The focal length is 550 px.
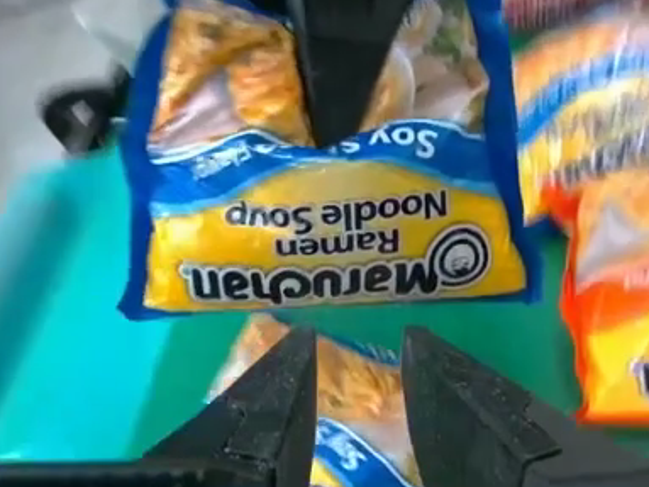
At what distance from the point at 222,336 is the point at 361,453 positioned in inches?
5.03

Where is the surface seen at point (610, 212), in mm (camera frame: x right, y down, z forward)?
(114, -12, 220)

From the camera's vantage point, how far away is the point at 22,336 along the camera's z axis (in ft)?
1.20

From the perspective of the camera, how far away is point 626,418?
0.19m

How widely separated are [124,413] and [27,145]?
8.107 ft

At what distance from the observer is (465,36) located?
6.58 inches

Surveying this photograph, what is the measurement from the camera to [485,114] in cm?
16.5

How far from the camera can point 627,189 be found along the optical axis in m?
0.22

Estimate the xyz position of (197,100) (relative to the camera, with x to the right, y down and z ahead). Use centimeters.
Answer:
(-3.9, -4.3, 16.7)

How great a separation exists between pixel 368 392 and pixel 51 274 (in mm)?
269

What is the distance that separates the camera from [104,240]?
0.40m

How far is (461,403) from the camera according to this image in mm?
74

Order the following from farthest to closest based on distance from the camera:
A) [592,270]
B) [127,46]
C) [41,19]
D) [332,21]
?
[41,19] > [127,46] > [592,270] > [332,21]

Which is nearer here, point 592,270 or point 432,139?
point 432,139

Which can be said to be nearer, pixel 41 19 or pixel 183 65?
pixel 183 65

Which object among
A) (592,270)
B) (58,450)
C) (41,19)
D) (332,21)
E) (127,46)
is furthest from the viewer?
(41,19)

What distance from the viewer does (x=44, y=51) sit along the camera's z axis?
2.88 metres

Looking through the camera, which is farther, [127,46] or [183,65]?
[127,46]

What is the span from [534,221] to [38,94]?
2892mm

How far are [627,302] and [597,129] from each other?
9.5 centimetres

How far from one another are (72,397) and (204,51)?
246 millimetres

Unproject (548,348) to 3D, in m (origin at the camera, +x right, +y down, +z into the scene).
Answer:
(0.097, 0.046, 0.240)

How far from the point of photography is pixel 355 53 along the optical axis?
16.0 cm
